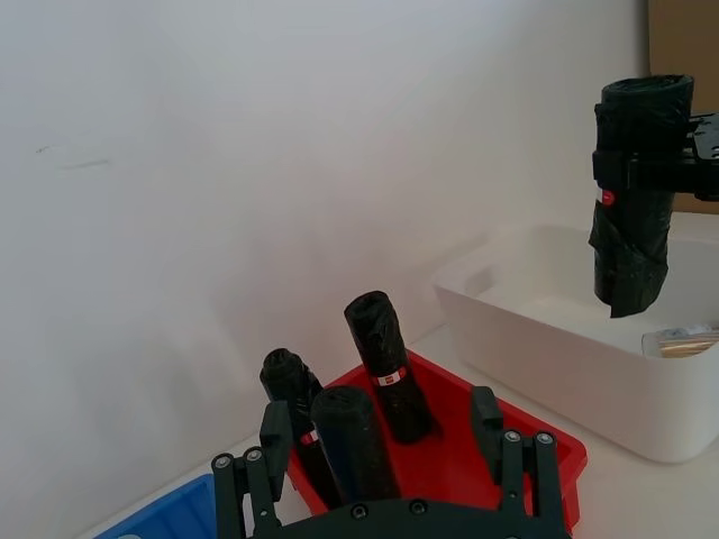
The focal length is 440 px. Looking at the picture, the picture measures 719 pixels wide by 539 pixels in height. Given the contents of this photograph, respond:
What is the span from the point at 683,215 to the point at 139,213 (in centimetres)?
84.2

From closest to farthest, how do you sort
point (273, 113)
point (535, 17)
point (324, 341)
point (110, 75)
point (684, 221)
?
1. point (110, 75)
2. point (273, 113)
3. point (324, 341)
4. point (535, 17)
5. point (684, 221)

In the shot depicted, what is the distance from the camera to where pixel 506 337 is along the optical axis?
44.0 centimetres

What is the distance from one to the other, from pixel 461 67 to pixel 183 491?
583 mm

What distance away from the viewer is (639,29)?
2.452 feet

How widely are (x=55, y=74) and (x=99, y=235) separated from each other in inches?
5.78

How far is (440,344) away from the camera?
0.619 m

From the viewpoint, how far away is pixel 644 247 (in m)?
0.293

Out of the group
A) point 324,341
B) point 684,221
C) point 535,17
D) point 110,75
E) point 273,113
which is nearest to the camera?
point 110,75

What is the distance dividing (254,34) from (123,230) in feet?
0.802

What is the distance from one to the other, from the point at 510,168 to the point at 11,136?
604mm

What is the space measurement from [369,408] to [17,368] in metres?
0.362

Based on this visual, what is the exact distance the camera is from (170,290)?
0.470 meters

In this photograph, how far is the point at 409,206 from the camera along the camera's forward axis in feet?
1.949

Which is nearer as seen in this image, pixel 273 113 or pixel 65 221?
pixel 65 221

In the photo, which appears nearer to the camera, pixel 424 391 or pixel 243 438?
pixel 424 391

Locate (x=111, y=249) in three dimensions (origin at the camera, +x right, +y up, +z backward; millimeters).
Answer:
(-248, 14, -436)

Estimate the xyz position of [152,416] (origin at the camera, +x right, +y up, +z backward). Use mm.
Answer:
(-230, -168, -484)

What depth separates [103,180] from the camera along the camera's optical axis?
1.386 ft

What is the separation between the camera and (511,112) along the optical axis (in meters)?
0.648

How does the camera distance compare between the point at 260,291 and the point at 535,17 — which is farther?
the point at 535,17

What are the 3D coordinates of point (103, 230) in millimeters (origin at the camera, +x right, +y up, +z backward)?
(-252, 32, -430)

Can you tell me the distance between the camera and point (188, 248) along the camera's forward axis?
0.471m
